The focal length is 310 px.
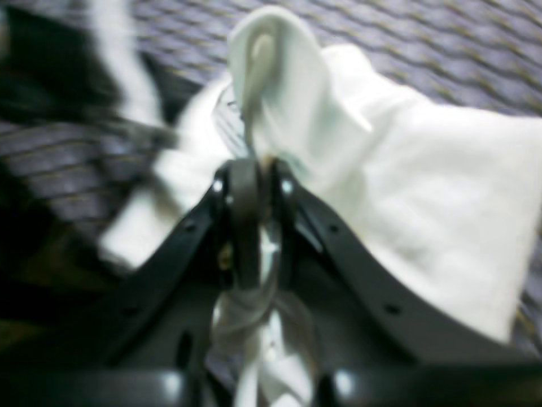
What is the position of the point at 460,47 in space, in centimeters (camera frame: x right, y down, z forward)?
(15.0, -12.3, 24.7)

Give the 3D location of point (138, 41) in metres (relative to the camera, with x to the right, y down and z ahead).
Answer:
(-0.147, -0.179, 0.337)

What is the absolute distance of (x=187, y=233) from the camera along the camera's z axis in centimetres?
8.2

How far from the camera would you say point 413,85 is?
0.24 meters

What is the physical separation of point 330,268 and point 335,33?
0.846 feet

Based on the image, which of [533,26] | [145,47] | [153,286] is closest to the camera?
[153,286]

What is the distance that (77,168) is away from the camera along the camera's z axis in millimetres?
300

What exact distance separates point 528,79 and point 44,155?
0.43 metres

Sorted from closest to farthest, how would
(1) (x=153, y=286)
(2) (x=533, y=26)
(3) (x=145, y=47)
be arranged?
(1) (x=153, y=286) < (2) (x=533, y=26) < (3) (x=145, y=47)

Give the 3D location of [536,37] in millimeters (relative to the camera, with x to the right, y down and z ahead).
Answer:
(203, -127, 239)

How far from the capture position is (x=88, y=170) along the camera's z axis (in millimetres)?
297

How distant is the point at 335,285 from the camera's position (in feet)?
0.23

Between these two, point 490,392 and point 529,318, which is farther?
point 529,318

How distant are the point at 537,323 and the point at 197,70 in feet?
1.11

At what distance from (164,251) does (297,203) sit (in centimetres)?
4.1

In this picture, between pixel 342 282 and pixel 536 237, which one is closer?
pixel 342 282

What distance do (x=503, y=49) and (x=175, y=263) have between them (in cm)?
29.5

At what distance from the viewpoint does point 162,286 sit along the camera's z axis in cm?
6.4

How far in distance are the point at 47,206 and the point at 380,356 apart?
34.2 centimetres

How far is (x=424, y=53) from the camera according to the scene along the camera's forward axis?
25.0cm

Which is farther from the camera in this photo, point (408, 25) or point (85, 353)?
point (408, 25)

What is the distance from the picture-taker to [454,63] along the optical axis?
244 millimetres

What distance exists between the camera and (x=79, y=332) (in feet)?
0.17
